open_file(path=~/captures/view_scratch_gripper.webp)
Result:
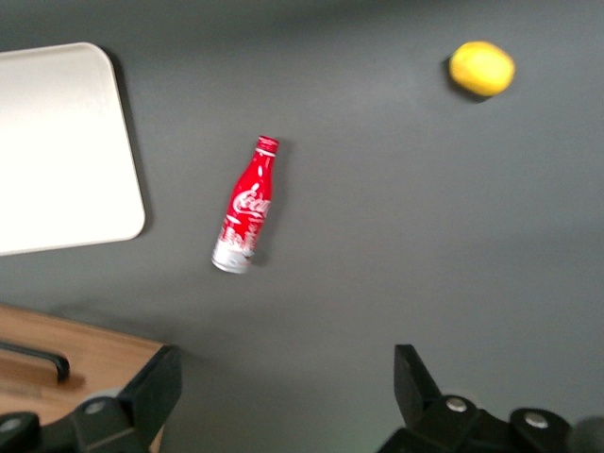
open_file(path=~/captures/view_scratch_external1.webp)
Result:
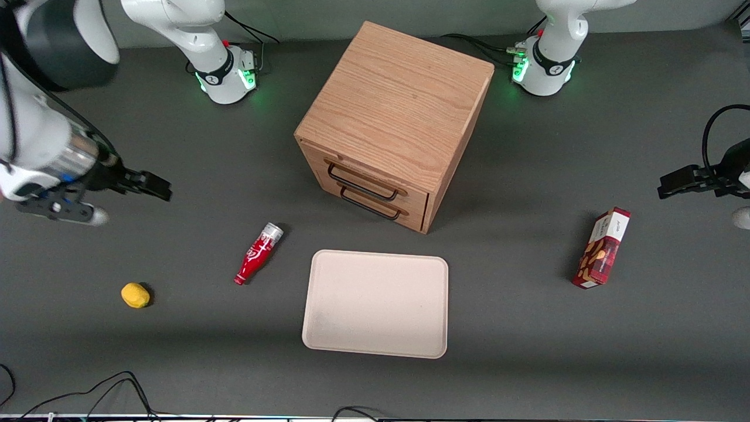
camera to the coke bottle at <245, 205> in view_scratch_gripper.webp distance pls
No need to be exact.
48 cm

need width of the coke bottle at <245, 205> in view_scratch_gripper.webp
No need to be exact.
5 cm

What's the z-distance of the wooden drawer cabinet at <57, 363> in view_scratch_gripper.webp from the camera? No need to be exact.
44 cm

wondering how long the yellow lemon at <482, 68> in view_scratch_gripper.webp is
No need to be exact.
8 cm

